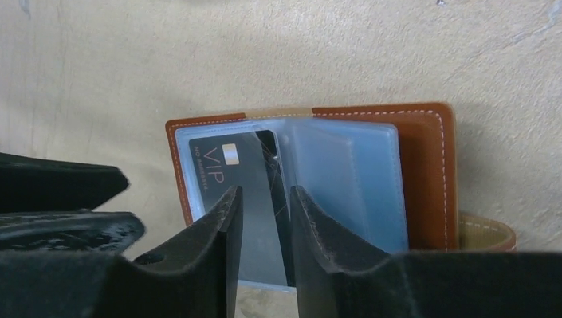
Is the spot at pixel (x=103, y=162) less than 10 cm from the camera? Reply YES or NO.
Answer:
NO.
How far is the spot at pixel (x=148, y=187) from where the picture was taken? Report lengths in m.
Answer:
0.241 m.
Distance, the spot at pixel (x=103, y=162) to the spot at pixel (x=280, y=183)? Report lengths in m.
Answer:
0.167 m.
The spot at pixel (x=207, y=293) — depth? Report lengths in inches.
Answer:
2.6 in.
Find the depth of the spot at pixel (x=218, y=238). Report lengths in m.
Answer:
0.088 m.
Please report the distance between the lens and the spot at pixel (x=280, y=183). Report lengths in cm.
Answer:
16.8 cm.
